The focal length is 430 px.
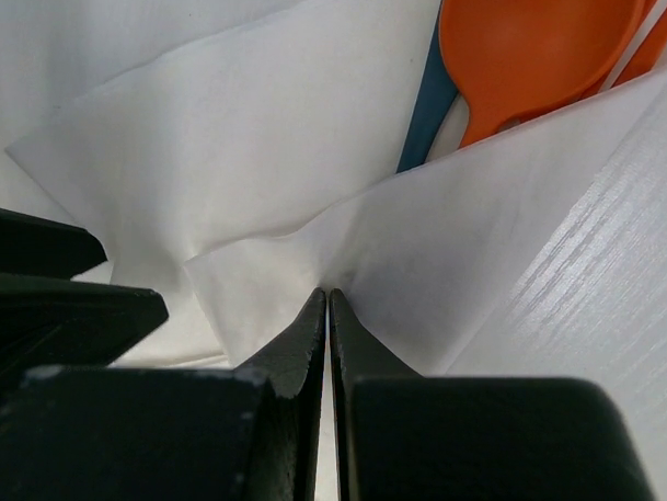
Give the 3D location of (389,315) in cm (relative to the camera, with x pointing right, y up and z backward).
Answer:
(1.8, -2.1, -14.0)

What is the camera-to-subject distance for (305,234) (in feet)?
0.469

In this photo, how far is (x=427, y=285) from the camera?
13.3 centimetres

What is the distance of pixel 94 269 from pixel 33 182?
4.2 cm

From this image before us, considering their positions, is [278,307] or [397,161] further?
[278,307]

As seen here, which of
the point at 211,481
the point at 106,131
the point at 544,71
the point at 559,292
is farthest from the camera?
the point at 106,131

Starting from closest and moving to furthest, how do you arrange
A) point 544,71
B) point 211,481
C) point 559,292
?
point 211,481 → point 544,71 → point 559,292

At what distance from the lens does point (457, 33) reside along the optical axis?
104 mm

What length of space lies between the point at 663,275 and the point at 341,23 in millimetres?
114

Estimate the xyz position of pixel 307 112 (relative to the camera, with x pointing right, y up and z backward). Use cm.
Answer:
(-0.8, 4.2, -13.1)

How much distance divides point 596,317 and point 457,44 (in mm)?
88

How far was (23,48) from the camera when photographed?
0.503ft

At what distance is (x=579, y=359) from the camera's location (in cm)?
13.2

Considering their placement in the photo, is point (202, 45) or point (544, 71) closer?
point (544, 71)

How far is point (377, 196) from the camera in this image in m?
0.130

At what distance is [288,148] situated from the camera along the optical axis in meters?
0.137

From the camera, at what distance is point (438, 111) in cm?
11.9

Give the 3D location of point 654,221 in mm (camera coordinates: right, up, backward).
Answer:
(86, 8, -114)

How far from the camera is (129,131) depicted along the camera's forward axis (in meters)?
0.152

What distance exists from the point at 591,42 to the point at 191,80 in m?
0.114

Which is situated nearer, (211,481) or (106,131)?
(211,481)

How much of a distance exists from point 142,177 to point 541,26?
0.440 feet
